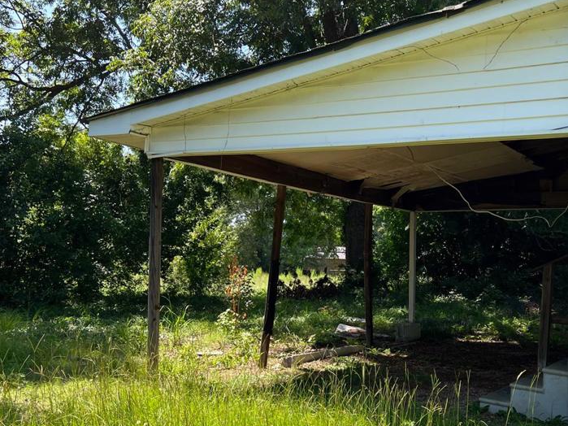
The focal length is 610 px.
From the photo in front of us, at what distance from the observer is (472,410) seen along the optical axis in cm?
540

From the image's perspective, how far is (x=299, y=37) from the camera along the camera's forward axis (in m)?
12.9

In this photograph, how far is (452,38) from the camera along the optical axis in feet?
15.7

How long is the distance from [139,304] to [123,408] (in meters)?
9.71

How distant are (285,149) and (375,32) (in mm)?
1313

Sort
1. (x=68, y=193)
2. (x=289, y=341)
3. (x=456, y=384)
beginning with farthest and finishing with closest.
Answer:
(x=68, y=193) → (x=289, y=341) → (x=456, y=384)

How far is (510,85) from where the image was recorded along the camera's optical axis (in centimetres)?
458

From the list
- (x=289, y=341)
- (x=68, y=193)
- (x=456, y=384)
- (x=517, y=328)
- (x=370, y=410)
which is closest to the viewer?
(x=370, y=410)

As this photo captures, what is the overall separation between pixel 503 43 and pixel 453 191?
16.4ft

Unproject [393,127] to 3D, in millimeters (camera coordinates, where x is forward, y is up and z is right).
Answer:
(5080, 697, 906)

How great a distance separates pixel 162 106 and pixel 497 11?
10.4ft

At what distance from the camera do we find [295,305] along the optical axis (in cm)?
1343

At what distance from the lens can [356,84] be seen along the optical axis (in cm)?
528

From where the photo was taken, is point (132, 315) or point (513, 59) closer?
point (513, 59)

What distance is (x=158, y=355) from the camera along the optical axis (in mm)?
6220

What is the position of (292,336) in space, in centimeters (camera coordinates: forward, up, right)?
(943, -192, 13)

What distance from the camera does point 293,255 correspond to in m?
22.5

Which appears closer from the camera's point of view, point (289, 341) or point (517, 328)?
point (289, 341)

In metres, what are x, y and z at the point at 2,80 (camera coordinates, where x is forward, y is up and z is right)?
(15.68, 3.16, -6.80)

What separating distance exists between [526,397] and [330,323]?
5835 mm

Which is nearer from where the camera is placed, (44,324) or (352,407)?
(352,407)

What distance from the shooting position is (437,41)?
478cm

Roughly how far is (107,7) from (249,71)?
1093cm
